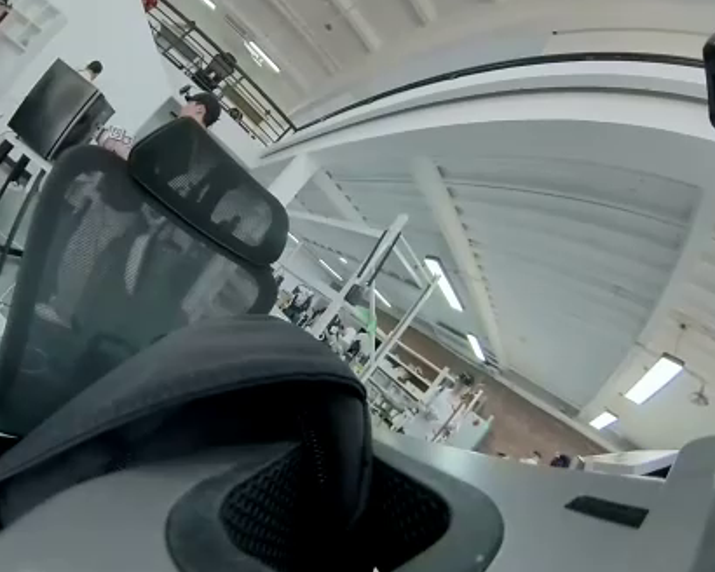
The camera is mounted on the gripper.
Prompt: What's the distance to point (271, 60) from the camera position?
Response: The depth is 4.324 m.

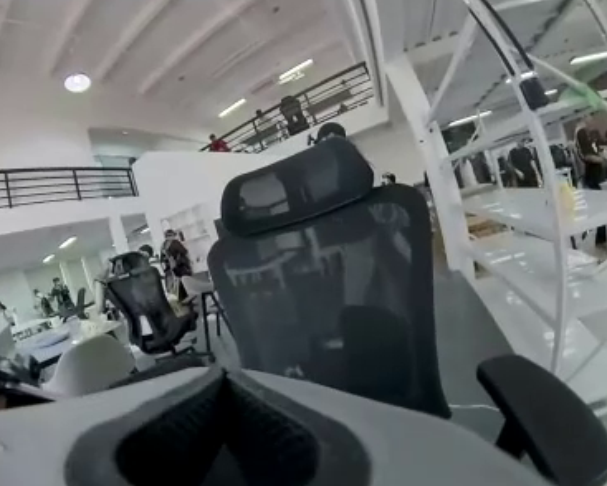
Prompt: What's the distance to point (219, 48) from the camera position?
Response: The depth is 4.838 m.

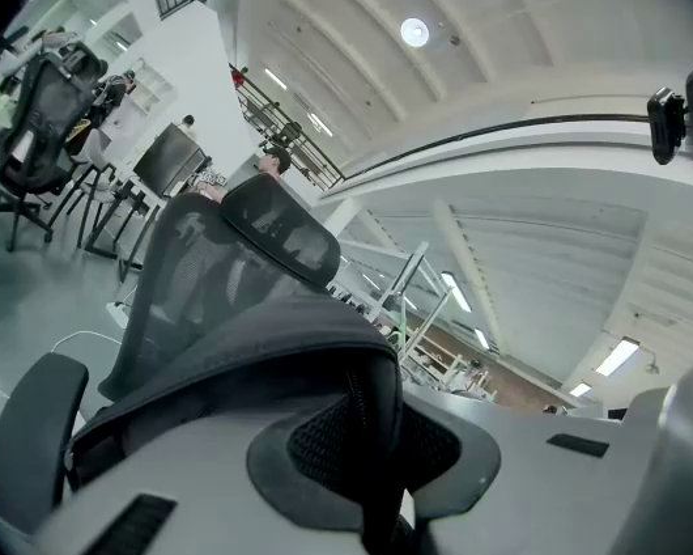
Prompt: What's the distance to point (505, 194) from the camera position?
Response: The depth is 1.193 m.

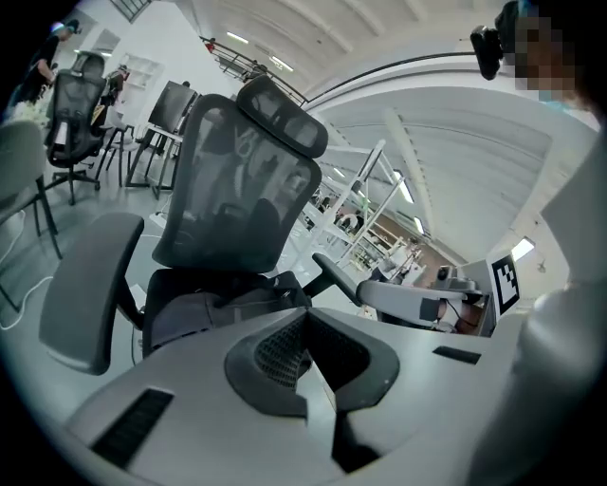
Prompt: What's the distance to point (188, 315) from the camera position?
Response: The depth is 0.202 m.

